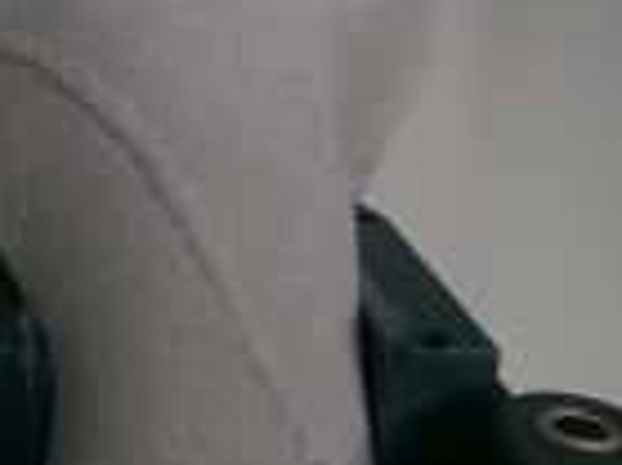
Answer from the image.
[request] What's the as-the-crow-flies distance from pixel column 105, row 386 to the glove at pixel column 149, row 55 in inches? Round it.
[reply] 1 in
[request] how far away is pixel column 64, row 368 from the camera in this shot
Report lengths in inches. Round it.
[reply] 3 in
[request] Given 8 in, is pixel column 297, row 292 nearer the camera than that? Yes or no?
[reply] yes
